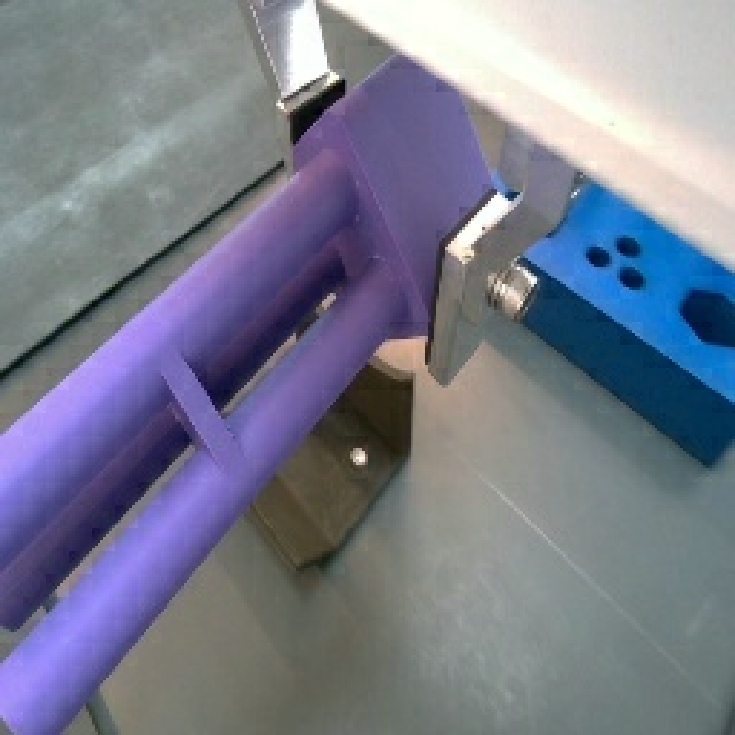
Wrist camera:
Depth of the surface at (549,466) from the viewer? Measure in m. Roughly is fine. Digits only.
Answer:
0.32
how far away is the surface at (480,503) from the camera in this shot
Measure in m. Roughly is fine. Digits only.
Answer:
0.31
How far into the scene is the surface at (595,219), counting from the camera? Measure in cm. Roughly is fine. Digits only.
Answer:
36
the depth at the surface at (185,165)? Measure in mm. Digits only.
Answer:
451
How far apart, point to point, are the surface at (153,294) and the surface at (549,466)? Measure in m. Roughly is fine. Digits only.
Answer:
0.36
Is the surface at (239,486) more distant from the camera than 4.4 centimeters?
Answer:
yes
